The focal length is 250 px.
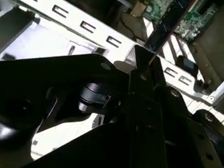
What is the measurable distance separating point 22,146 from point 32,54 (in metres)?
0.33

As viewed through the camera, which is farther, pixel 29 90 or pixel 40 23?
pixel 40 23

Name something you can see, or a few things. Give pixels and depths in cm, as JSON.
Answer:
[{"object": "ram", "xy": [176, 14], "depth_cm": 14.2}]

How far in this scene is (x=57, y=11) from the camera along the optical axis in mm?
178

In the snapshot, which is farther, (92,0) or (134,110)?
(92,0)

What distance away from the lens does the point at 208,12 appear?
0.32m

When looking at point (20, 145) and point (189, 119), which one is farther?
point (189, 119)

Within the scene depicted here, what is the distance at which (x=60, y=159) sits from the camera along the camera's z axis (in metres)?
0.07

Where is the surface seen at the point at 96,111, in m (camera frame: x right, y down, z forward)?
(-0.007, 0.012, 0.110)

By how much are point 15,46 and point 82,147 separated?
1.117 ft

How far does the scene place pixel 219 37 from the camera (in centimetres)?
29.4

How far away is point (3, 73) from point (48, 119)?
0.02m

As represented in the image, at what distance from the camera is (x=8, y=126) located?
0.07m

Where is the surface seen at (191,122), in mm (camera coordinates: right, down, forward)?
(32, 15, 97)

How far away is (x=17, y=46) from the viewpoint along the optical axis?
379 millimetres

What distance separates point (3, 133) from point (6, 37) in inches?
9.53

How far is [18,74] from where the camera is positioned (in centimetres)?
8.5

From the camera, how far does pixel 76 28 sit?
18.4cm
